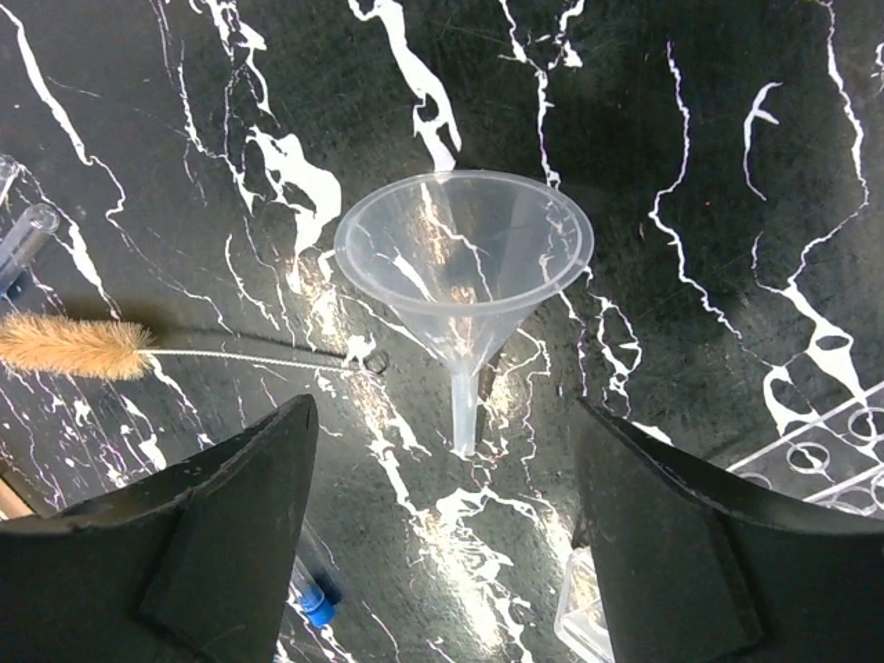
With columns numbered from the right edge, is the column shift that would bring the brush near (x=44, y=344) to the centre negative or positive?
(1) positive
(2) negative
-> 2
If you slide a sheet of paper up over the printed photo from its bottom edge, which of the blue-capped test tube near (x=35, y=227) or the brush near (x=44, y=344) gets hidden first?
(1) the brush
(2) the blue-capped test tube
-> 1
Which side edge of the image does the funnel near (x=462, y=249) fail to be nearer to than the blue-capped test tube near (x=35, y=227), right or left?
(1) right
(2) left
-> 2
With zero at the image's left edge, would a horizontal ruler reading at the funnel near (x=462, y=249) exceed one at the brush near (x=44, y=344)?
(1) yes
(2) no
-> 1
